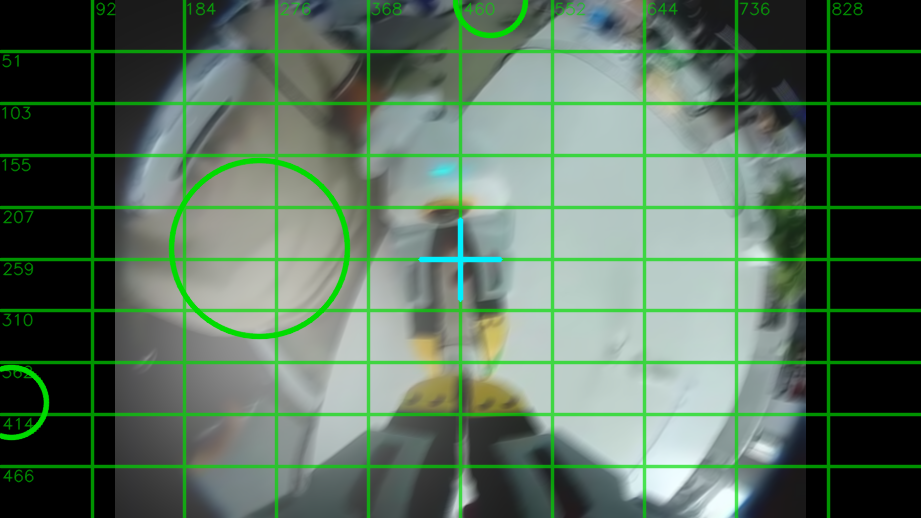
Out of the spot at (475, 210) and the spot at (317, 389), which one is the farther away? the spot at (317, 389)
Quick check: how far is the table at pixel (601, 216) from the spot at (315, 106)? 382 millimeters
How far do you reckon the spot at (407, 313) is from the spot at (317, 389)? 221 millimeters
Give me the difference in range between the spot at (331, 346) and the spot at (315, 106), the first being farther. 87 millimeters
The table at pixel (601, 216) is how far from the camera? 251 millimeters
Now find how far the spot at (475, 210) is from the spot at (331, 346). 280 millimeters
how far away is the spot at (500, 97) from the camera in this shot 255 millimeters
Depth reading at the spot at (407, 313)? 228 millimeters
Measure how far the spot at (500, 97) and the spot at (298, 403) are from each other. 573 millimeters
